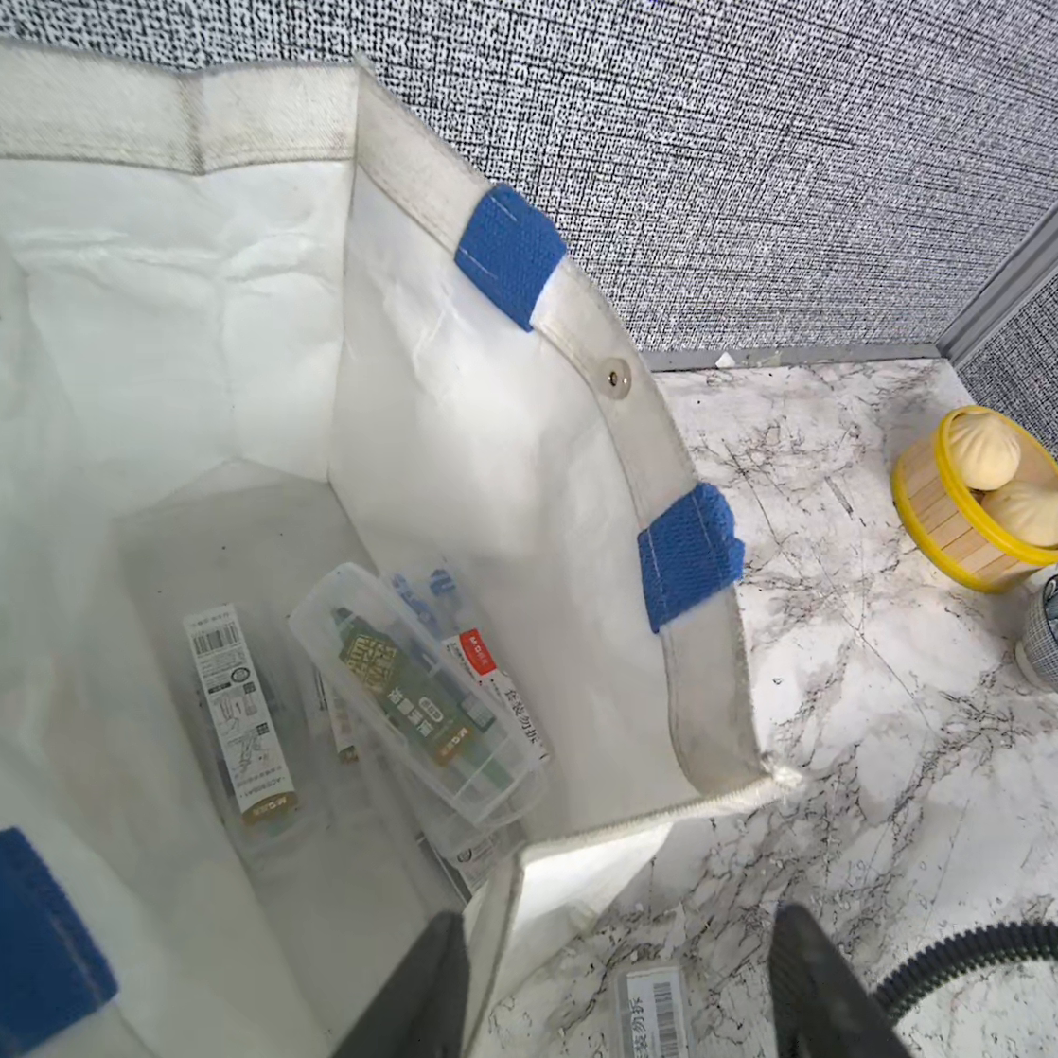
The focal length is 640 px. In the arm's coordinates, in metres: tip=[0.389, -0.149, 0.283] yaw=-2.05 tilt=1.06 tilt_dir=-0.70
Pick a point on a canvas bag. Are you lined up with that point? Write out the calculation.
Canvas bag: pixel (239, 297)
Going straight down, the gripper lands at: (413, 975)
Error right in the picture ≈ -0.122 m
Error up in the picture ≈ 0.228 m
Picture right, in the arm's axes = (cos(yaw), sin(yaw)) = (cos(-2.05), sin(-2.05)) = (-0.461, -0.887)
Picture up, in the arm's axes = (-sin(yaw), cos(yaw)) = (0.887, -0.461)
Move = error right × picture right + error up × picture up = -0.122 × (-0.461, -0.887) + 0.228 × (0.887, -0.461) = (0.258, 0.003) m
Goal = tip + move = (0.389, -0.149) + (0.258, 0.003) = (0.647, -0.146) m
Distance to move = √(0.258² + 0.003²) = 0.258 m
Lined up (within 0.02 m)? 0.258 ≥ 0.02, so no
